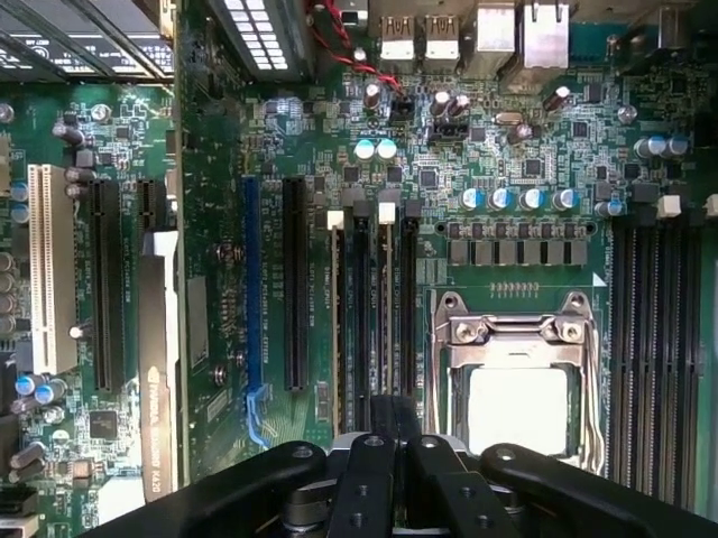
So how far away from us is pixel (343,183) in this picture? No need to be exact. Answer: Around 19 cm.
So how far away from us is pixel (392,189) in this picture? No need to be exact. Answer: Around 19 cm.
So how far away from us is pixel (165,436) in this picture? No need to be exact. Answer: Around 12 cm.
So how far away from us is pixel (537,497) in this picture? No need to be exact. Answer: Around 9 cm.
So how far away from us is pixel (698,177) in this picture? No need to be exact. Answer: Around 19 cm.
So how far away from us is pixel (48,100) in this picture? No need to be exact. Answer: Around 19 cm.
